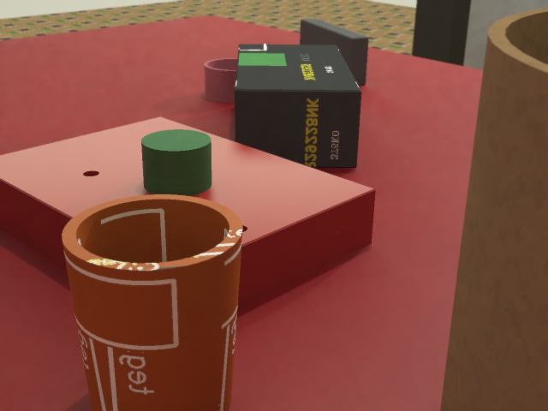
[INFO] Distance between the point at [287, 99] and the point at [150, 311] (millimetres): 198
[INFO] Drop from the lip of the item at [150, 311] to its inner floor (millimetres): 46
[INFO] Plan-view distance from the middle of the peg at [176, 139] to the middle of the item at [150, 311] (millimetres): 96
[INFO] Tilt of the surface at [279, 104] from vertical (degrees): 0
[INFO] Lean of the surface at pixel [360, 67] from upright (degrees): 0
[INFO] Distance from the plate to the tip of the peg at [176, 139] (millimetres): 17
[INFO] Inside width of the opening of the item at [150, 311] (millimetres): 36
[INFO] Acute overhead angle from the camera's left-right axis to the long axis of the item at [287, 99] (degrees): 88
